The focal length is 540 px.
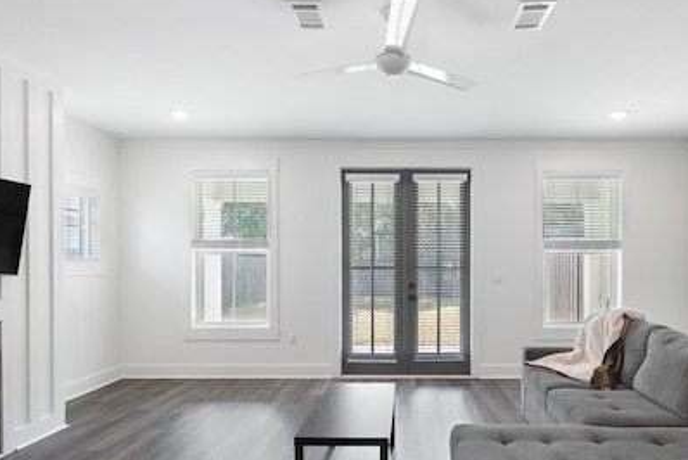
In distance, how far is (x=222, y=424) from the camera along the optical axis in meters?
4.38

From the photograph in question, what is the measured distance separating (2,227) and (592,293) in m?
5.43

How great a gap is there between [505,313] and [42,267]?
14.3ft

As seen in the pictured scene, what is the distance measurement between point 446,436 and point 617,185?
12.0 feet

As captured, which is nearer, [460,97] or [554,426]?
[554,426]

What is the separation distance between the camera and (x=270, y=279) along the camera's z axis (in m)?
6.17

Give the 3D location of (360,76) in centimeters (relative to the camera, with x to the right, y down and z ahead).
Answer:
(14, -112, 412)

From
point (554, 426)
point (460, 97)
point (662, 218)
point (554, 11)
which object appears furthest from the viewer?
point (662, 218)

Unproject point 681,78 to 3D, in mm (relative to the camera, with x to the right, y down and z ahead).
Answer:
(2524, -1129, 3879)

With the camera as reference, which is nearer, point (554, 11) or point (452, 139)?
point (554, 11)

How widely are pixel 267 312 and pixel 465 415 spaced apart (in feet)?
8.74

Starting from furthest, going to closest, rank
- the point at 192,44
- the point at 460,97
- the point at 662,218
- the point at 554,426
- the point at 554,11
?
the point at 662,218 → the point at 460,97 → the point at 192,44 → the point at 554,11 → the point at 554,426

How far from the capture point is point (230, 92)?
461 centimetres

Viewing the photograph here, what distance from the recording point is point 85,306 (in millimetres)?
5654

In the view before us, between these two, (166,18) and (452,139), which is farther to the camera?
(452,139)

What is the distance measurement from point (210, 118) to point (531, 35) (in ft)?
10.6

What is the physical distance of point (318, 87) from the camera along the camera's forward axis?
4.40 metres

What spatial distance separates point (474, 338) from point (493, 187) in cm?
169

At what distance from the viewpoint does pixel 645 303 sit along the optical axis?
5.74m

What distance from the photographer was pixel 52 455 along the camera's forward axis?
3802 mm

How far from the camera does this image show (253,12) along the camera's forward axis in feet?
10.3

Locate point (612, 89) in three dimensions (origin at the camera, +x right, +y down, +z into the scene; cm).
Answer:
(214, -112, 418)

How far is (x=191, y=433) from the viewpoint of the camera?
4185 millimetres
